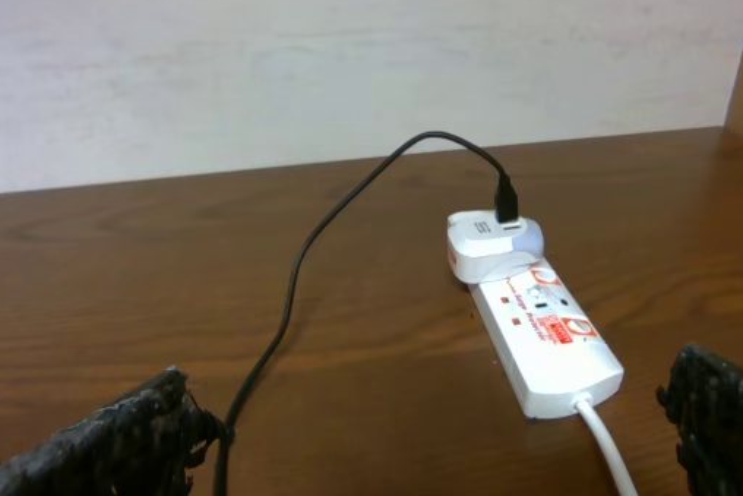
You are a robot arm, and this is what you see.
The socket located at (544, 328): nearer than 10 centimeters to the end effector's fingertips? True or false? false
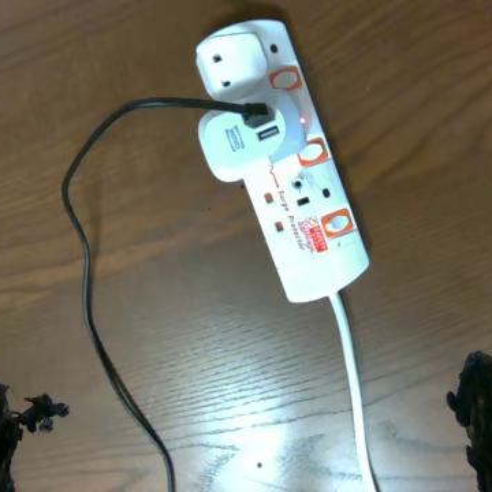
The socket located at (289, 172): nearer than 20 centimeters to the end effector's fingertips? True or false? false
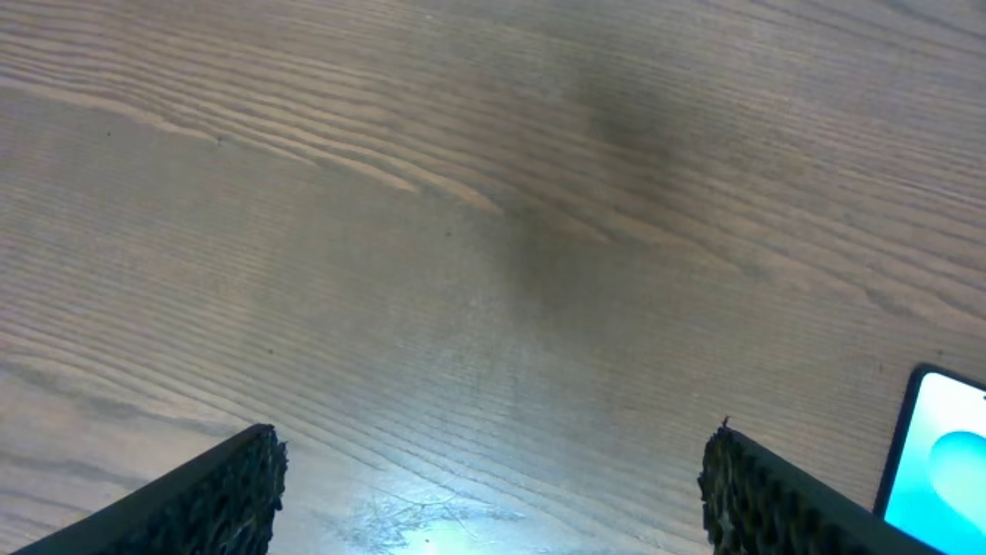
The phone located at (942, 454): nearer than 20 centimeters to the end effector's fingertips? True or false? false
